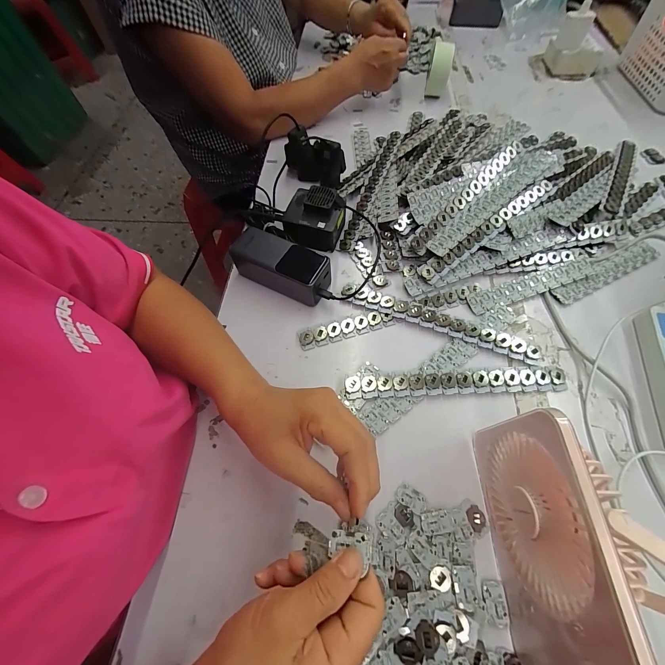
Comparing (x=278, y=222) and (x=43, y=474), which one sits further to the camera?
(x=278, y=222)

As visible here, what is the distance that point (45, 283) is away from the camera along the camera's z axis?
208 millimetres

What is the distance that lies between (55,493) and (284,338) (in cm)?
24.4

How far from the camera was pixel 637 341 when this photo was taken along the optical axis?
352mm

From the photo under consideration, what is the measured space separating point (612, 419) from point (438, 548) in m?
0.239

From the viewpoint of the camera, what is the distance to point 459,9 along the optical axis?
29.42 inches

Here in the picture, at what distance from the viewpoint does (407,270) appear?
16.18 inches

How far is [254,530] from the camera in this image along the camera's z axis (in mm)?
282

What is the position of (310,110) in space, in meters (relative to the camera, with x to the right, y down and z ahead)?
(-0.044, -0.437, 0.576)

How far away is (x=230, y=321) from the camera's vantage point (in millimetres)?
379

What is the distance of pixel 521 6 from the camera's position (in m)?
0.727

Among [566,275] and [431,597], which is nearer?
[431,597]

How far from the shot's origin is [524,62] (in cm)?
67.8

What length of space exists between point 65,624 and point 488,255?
51.4 cm

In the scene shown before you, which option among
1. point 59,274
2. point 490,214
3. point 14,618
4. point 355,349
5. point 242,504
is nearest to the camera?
point 14,618

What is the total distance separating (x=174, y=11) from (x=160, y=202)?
4.861 feet

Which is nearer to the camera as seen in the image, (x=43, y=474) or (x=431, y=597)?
(x=43, y=474)

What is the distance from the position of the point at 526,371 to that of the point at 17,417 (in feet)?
1.416

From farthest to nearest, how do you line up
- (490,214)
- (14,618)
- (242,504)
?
(490,214), (242,504), (14,618)

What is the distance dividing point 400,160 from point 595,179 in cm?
30.5

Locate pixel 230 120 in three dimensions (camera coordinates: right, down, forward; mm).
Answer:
(-192, -397, 549)

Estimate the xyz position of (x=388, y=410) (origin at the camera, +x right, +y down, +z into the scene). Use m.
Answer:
(0.062, 0.087, 0.325)

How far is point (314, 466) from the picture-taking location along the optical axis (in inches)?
8.57
